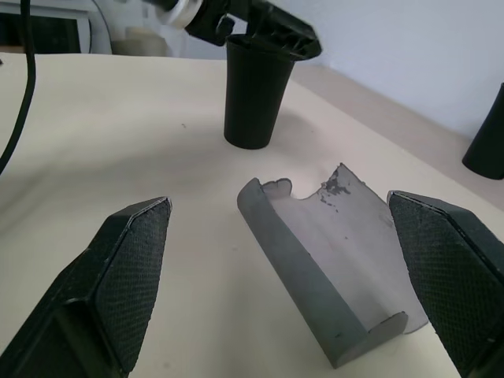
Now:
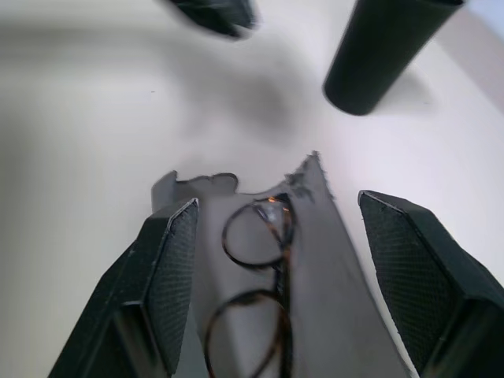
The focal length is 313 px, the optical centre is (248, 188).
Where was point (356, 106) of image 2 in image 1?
[253, 143]
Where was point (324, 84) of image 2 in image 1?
[224, 131]
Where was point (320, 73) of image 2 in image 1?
[220, 126]
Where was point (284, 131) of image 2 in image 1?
[198, 171]
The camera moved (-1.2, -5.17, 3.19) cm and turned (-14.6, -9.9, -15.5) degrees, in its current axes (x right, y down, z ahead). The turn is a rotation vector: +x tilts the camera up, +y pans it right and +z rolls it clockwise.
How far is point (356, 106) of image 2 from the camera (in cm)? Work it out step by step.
In image 1: (253, 143)
Lens distortion: small
Without the rotation = (253, 143) rotated by (14.6, 9.9, 15.5) degrees = (334, 66)
Parallax in y = 66 - 106 = -40 px
Pixels from centre = 66 - 188 = -122 px
Depth = (focal length · move down - pixels from centre · move ahead) / parallax = (313 · (-5.17) - (-122) · 3.19) / (-40) = (-1618.21 - (-389.18)) / (-40) = -1229.03 / (-40) = 30.7 cm
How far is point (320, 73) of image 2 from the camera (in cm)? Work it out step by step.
In image 1: (220, 126)
Lens distortion: small
Without the rotation = (220, 126) rotated by (14.6, 9.9, 15.5) degrees = (305, 39)
Parallax in y = 39 - 73 = -34 px
Pixels from centre = 39 - 188 = -149 px
Depth = (focal length · move down - pixels from centre · move ahead) / parallax = (313 · (-5.17) - (-149) · 3.19) / (-34) = (-1618.21 - (-475.31)) / (-34) = -1142.9 / (-34) = 33.6 cm
